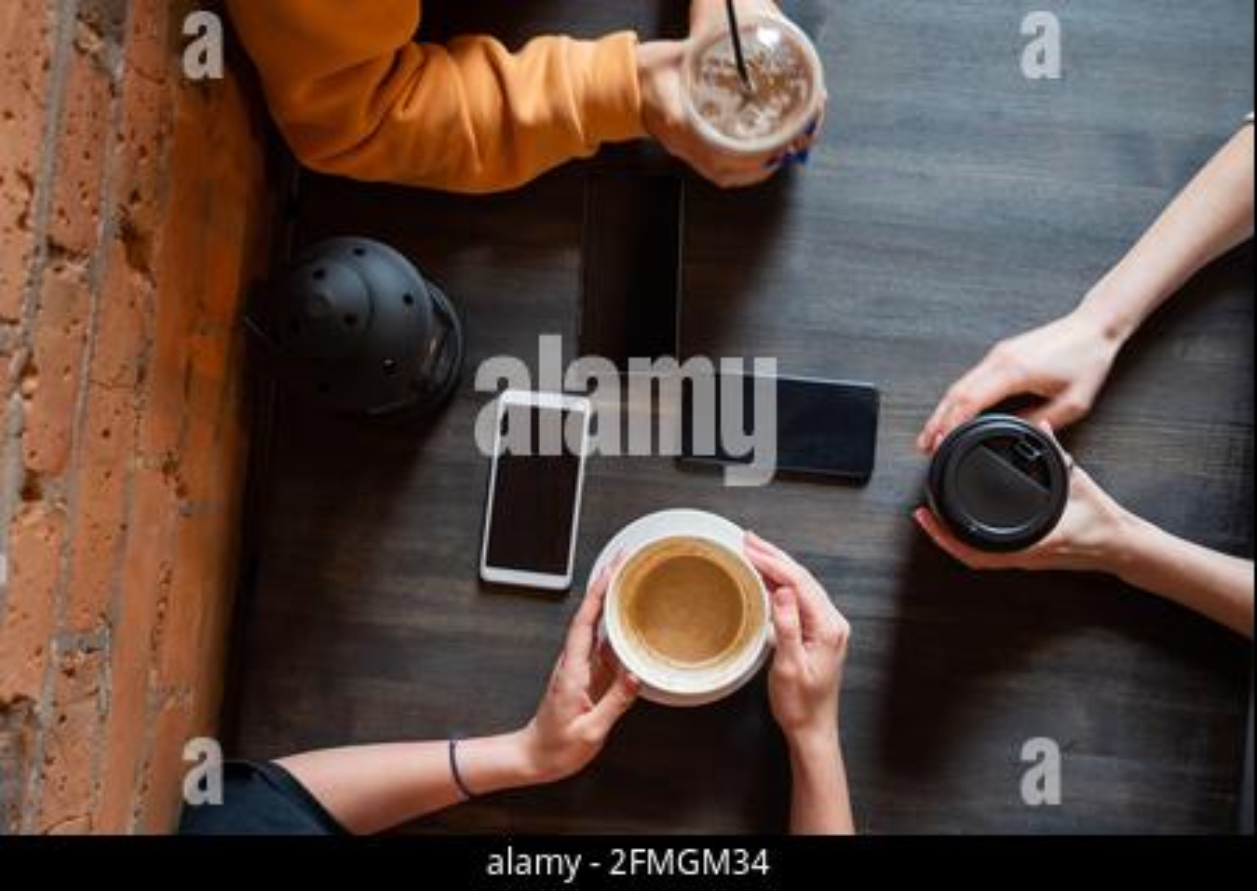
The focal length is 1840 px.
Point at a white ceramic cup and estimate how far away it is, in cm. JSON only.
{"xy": [685, 677], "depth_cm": 123.4}
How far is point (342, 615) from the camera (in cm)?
133.3
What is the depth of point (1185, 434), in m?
1.305
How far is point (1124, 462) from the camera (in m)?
1.306
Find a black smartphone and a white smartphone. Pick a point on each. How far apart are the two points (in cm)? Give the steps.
Black smartphone: pixel (632, 266), depth: about 133.5 cm
White smartphone: pixel (534, 490), depth: about 132.1 cm
Difference in the image plane: about 17.7 cm
Depth difference = 133.5 - 132.1 = 1.4 cm
Total distance = sqrt(difference in the image plane^2 + depth difference^2) = sqrt(17.7^2 + 1.4^2) = 17.8 cm
